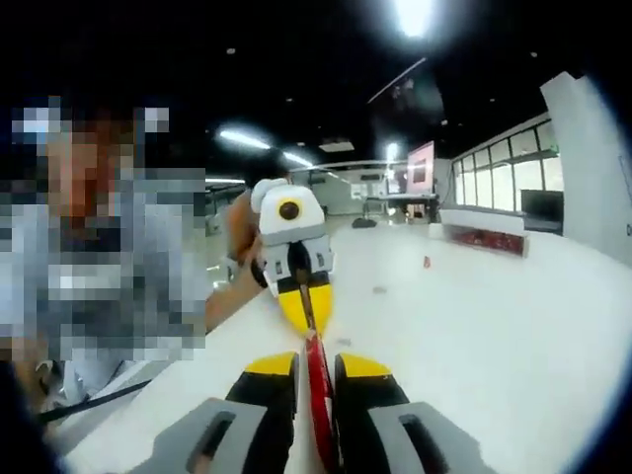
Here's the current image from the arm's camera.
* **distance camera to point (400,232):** 64.5 centimeters
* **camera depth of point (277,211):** 22.0 centimeters
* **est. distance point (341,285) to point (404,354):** 14.7 centimeters
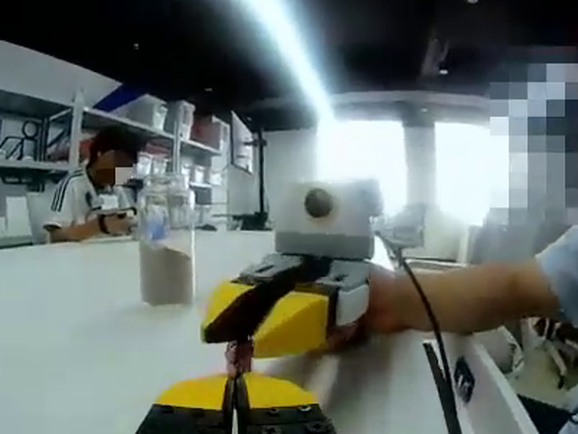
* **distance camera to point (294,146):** 528.6 centimeters
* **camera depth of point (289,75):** 398.4 centimeters
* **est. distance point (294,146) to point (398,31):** 292.3 centimeters
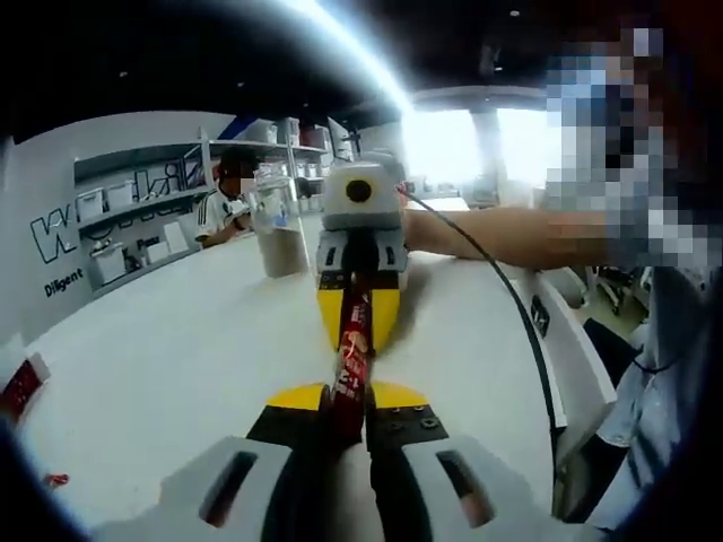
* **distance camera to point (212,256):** 74.8 centimeters
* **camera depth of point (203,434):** 9.5 centimeters
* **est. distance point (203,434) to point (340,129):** 216.1 centimeters
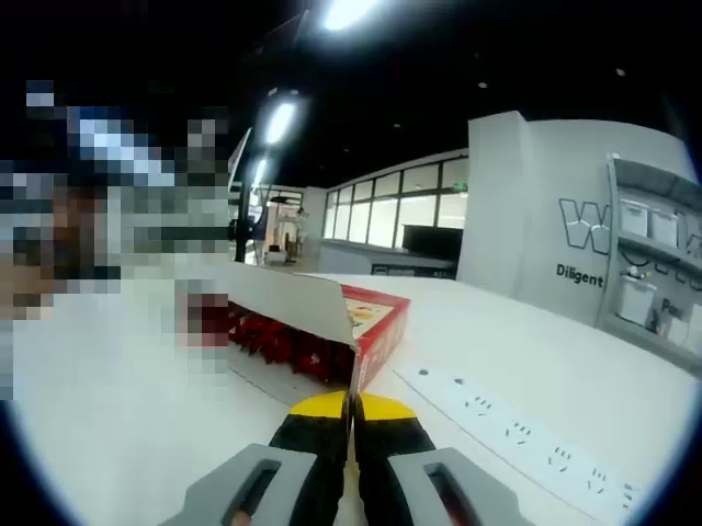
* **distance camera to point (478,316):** 37.9 centimeters
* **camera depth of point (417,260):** 219.0 centimeters
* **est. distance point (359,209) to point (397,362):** 501.6 centimeters
